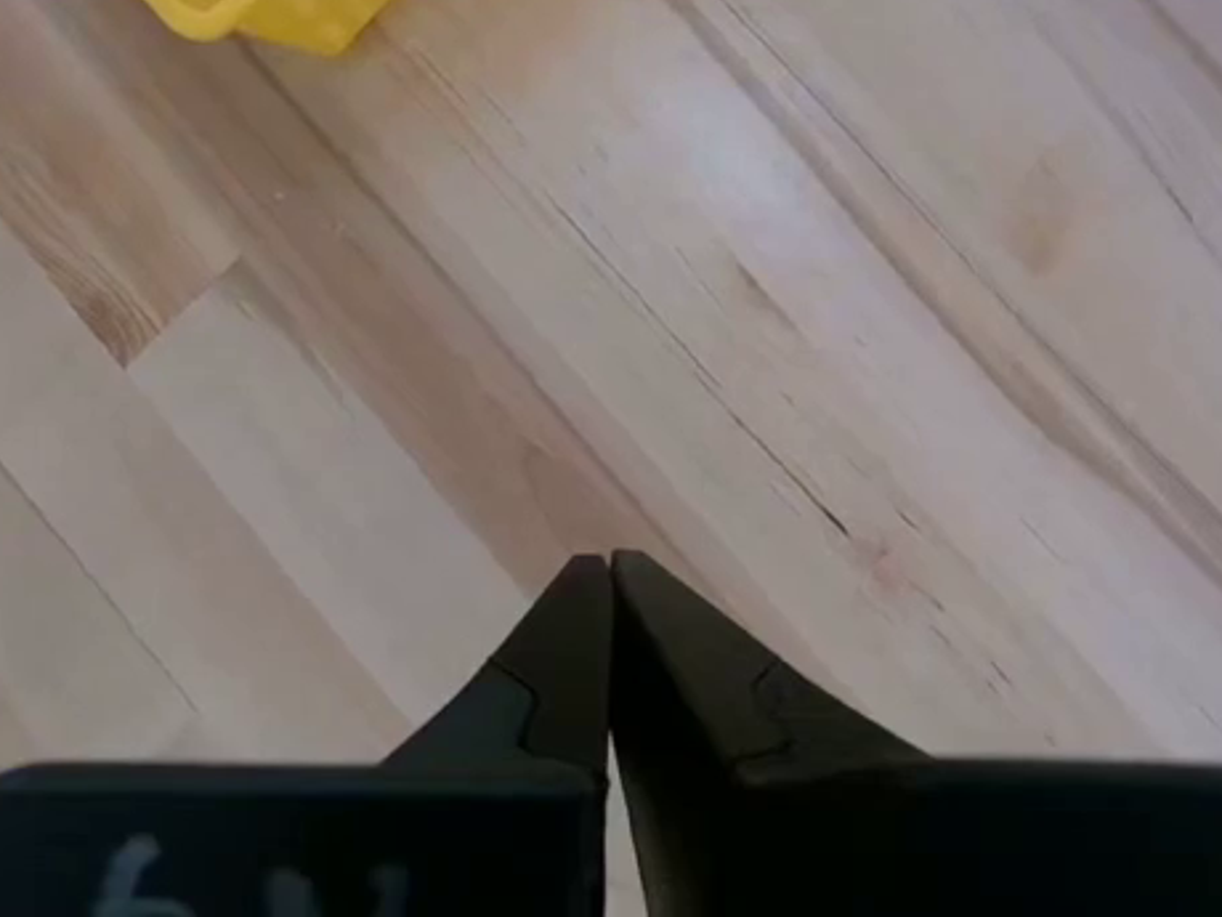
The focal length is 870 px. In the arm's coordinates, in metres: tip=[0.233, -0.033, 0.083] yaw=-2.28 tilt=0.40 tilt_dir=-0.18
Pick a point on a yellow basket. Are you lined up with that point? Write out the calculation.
Yellow basket: pixel (296, 1)
Spot straight below the gripper: (654, 520)
Offset right in the image ~ -0.065 m
Offset up in the image ~ 0.102 m
Image right, in the arm's axes = (cos(yaw), sin(yaw)) = (cos(-2.28), sin(-2.28)) = (-0.651, -0.759)
Image up, in the arm's axes = (-sin(yaw), cos(yaw)) = (0.759, -0.651)
Move = offset right * image right + offset up * image up = -0.065 * (-0.651, -0.759) + 0.102 * (0.759, -0.651) = (0.120, -0.017) m
Target = tip + move = (0.233, -0.033) + (0.120, -0.017) = (0.353, -0.050) m
Distance to move = sqrt(0.120**2 + (-0.017)**2) = 0.121 m
Lined up (within 0.02 m)? 0.121 >= 0.02, so no
